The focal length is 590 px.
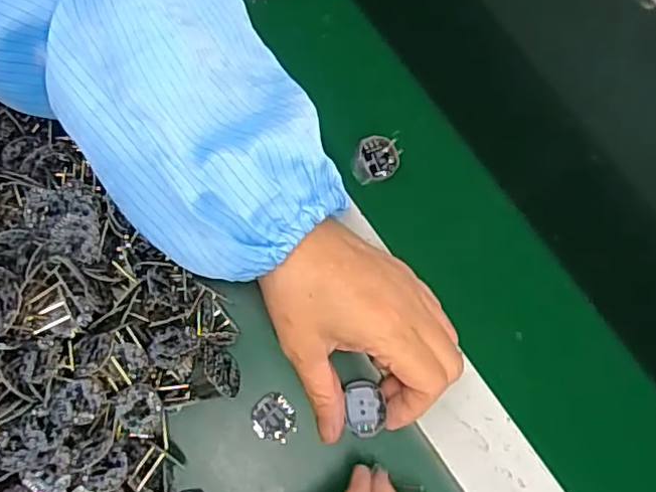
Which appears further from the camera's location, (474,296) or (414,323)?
(474,296)

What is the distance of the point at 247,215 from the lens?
0.290 meters

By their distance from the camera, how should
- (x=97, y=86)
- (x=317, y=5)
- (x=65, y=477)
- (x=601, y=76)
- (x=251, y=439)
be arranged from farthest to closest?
(x=601, y=76) > (x=317, y=5) > (x=251, y=439) > (x=65, y=477) > (x=97, y=86)

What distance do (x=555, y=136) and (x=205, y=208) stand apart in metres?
0.678

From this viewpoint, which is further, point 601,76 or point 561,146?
point 561,146

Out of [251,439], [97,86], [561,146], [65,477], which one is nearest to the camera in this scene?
[97,86]

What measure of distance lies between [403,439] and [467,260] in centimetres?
12.4

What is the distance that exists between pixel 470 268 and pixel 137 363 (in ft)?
0.735

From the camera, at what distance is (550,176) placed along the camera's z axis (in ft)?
2.876

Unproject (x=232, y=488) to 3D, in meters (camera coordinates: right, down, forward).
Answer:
(-0.054, 0.132, 0.345)

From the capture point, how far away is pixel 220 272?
0.307m

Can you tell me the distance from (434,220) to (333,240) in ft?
0.374

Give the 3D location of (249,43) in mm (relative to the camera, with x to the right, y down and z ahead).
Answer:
(-50, -128, 356)

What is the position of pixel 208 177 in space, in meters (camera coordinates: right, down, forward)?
(-0.058, -0.034, 0.280)

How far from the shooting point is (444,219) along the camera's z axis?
41.2 cm

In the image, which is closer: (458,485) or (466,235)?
(458,485)

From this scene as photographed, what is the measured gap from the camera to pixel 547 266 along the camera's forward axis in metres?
0.408

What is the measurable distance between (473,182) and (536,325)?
10.2 cm

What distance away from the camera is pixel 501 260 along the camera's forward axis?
1.345 feet

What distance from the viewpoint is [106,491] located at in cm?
30.1

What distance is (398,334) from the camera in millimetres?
310

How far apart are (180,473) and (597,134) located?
691 mm

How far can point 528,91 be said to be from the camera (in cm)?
82.4
